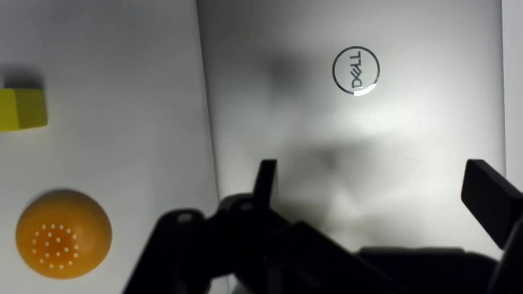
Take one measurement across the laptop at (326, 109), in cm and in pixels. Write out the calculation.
Real size ≈ 21.8 cm
Opposite edges: (210, 109), (503, 109)
Size in pixels = 503 - 210 = 293 px
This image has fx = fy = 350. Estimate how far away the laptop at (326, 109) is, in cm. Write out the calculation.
Distance = focal length × real size / size in pixels = 350 × 21.8 / 293 = 26.0 cm
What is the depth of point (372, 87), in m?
0.254
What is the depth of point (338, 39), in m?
0.249
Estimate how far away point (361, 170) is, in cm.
26.1
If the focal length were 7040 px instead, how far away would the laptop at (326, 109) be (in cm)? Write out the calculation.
Distance = focal length × real size / size in pixels = 7040 × 21.8 / 293 = 523.8 cm
